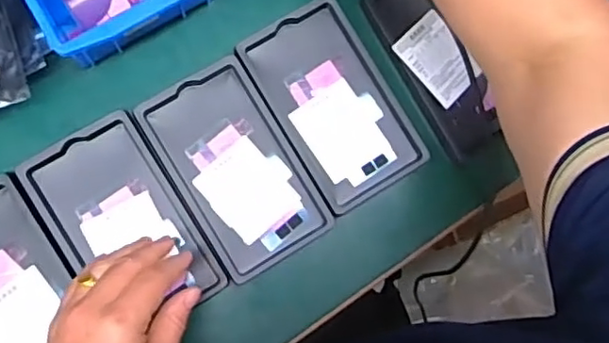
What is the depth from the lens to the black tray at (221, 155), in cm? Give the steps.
Edge pixels: (183, 79), (290, 255)
Real size across the line of sight: about 16.3 cm
Apparent size = sqrt((290 - 183)^2 + (255 - 79)^2) = 206 px
Focal length: about 620 px
Depth = focal length * real size / apparent size = 620 * 16.3 / 206 = 49.1 cm
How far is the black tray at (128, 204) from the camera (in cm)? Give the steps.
Edge pixels: (97, 120), (205, 300)
Real size across the line of sight: about 16.0 cm
Apparent size = sqrt((205 - 97)^2 + (300 - 120)^2) = 210 px
Depth = focal length * real size / apparent size = 620 * 16.0 / 210 = 47.2 cm
